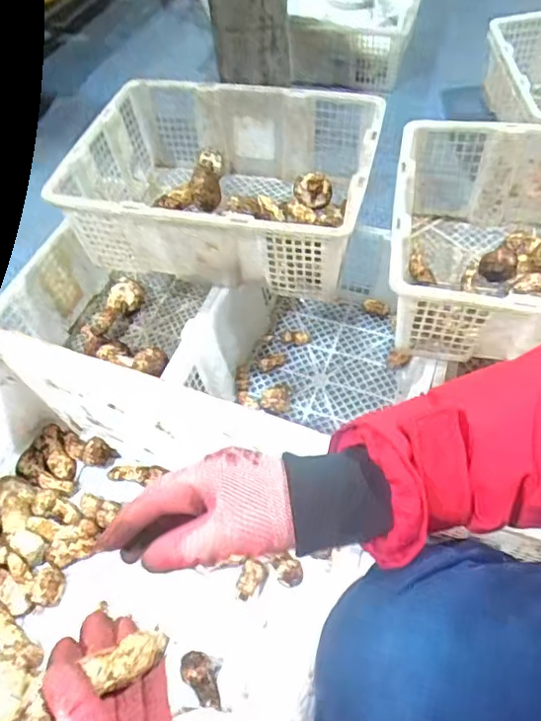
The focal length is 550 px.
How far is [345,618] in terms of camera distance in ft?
1.063

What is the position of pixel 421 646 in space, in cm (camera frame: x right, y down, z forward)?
(8.1, 15.4, 29.6)

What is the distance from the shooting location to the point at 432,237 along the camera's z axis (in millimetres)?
907

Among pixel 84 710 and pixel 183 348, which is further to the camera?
pixel 183 348

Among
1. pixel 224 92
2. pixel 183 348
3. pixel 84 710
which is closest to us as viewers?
pixel 84 710

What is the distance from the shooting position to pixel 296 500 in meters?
0.347

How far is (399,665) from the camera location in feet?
0.962

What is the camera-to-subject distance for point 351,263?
3.349ft

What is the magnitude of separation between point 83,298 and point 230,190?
370 mm

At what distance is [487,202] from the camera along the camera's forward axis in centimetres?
88.0

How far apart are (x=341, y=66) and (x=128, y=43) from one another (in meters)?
0.594

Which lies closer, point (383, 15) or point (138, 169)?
point (138, 169)

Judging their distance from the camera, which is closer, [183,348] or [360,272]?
[183,348]

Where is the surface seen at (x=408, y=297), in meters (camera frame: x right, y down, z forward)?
(0.166, -0.076, 0.666)

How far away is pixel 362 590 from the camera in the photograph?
1.114ft

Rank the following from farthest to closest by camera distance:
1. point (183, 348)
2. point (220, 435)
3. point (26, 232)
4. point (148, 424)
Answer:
point (26, 232), point (183, 348), point (148, 424), point (220, 435)

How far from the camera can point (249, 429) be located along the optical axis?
61.5 cm

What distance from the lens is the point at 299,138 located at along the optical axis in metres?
0.982

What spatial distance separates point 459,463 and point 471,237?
2.189ft

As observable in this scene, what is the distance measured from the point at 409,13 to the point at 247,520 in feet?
4.973

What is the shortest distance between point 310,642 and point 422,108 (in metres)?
1.348

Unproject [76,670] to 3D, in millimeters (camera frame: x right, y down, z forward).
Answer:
(-106, 170, 302)

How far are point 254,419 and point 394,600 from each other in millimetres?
311
